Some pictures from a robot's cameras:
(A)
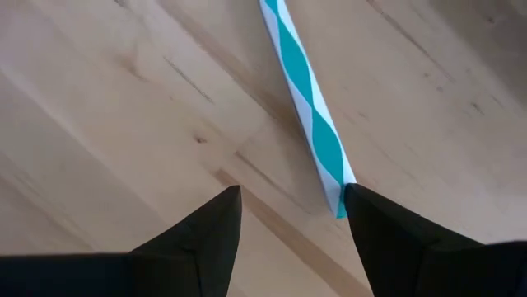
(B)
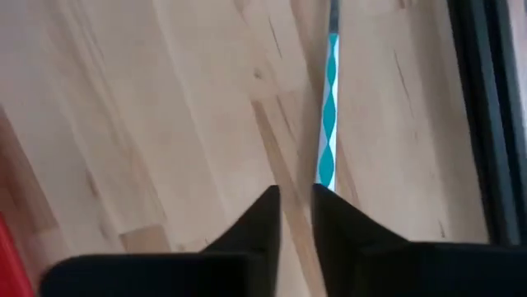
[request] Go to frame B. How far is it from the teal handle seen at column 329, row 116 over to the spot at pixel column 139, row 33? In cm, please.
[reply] About 14.3 centimeters apart.
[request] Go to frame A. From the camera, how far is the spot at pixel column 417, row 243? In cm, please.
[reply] 6.2 centimeters from the camera.
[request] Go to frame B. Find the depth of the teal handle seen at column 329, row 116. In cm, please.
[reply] 18.3 centimeters from the camera.
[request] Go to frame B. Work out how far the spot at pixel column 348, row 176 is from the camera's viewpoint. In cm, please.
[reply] Roughly 19.4 centimeters from the viewpoint.
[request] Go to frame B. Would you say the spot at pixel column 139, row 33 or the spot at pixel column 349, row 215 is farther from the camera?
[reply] Probably the spot at pixel column 139, row 33.
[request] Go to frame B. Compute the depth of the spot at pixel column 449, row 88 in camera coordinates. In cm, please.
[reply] Depth: 17.8 centimeters.
